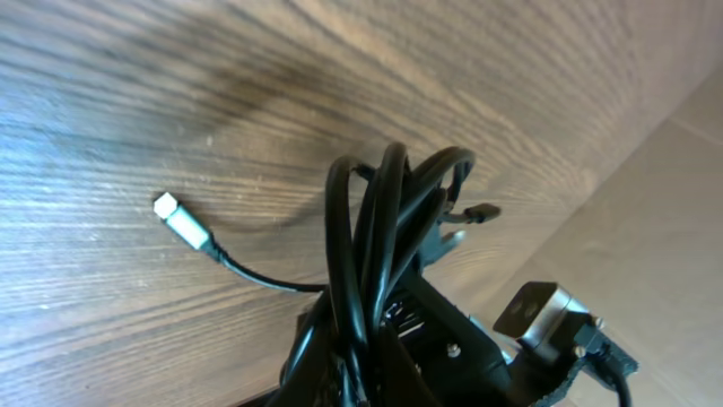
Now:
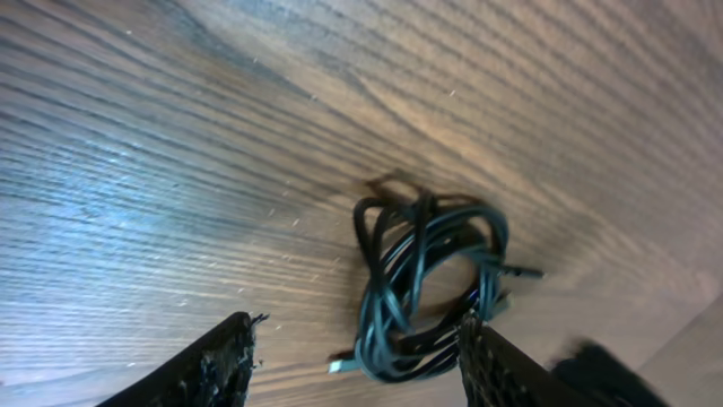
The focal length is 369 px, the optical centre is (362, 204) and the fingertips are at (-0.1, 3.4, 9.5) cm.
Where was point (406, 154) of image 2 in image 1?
[322, 61]
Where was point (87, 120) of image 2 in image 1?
out of view
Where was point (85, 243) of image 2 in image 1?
out of view
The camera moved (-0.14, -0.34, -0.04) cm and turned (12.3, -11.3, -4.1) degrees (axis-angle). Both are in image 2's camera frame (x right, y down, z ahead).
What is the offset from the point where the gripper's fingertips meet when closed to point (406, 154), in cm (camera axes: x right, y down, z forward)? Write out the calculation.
Same point in image 1: (322, 61)
Lens distortion: small
With the camera's turn undone = (322, 61) rotated by (-12.3, 11.3, 4.1) degrees = (402, 147)
Shift in y = 147 - 154 = -7 px, too small to triangulate
Depth ~ 16.7 cm
Right of the camera = (x - centre x) * depth / focal length = (406 - 362) * 16.7 / 369 = 2.0 cm
Down from the camera = (y - centre y) * depth / focal length = (154 - 204) * 16.7 / 369 = -2.3 cm
Offset = (right, down, depth) - fingertips = (2.0, -2.3, 16.7) - (-0.1, 3.4, 9.5) = (2.1, -5.7, 7.2) cm
Would closing now pinch that exact spot? no
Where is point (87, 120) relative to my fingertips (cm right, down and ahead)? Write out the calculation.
Same point in image 1: out of view, so can't triangulate
Depth ~ 10.9 cm
Right of the camera ~ -8.3 cm
Down from the camera ~ -2.5 cm
Offset = (right, down, depth) - fingertips = (-8.3, -2.5, 10.9) - (-0.1, 3.4, 9.5) = (-8.2, -5.9, 1.4) cm
Would closing now pinch that exact spot? no
